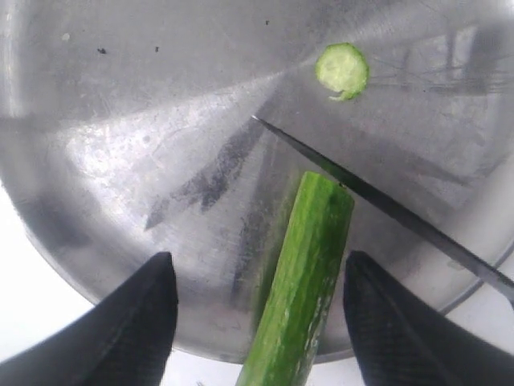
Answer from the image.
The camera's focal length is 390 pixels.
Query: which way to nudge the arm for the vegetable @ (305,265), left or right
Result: Right.
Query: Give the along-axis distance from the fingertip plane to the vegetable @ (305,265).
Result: 0.016 metres.
